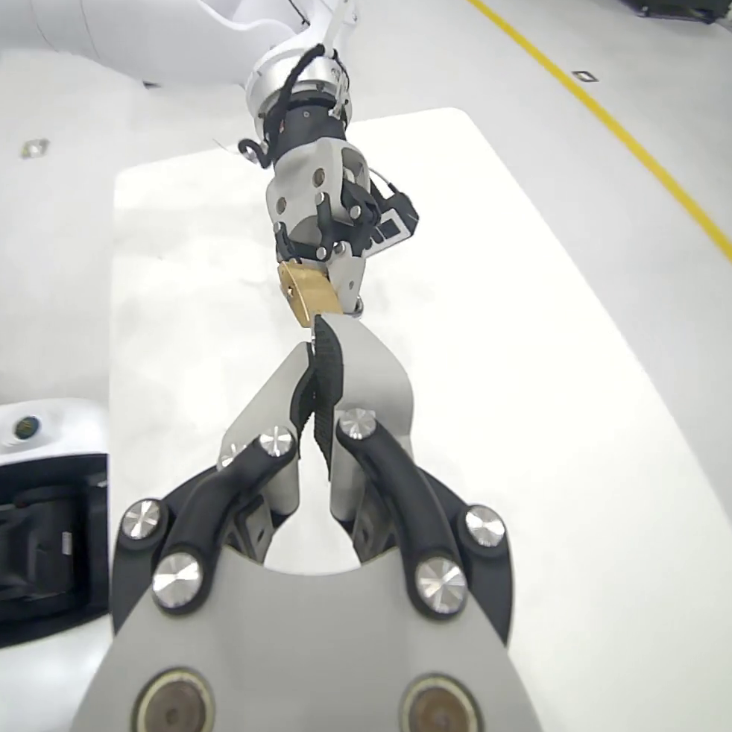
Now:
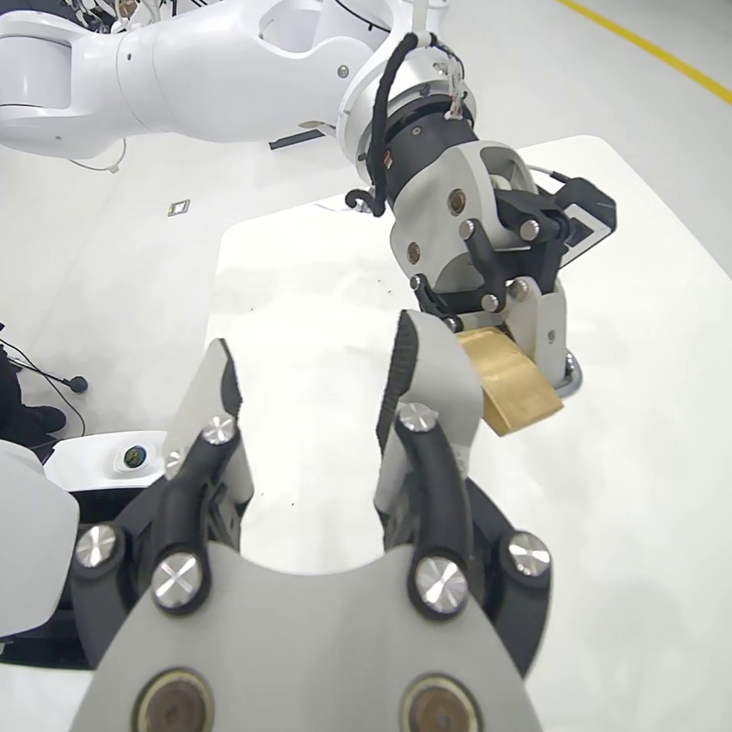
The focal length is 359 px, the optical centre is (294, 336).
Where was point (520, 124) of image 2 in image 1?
[391, 91]
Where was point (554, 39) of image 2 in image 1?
[423, 10]
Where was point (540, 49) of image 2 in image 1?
[411, 19]
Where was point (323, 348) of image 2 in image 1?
[236, 292]
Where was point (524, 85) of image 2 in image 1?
[395, 52]
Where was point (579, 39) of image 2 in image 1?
[444, 14]
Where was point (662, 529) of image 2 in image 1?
[500, 410]
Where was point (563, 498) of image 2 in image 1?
[433, 395]
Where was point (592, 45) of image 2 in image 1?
[454, 21]
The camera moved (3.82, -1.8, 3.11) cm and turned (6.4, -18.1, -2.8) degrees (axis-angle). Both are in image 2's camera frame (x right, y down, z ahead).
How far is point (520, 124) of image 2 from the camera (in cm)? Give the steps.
In image 1: (391, 91)
Lens distortion: too large to triangulate
Depth by eye ≈ 165.4 cm
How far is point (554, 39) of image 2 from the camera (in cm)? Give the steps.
In image 1: (423, 10)
Lens distortion: too large to triangulate
Depth by eye ≈ 203.5 cm
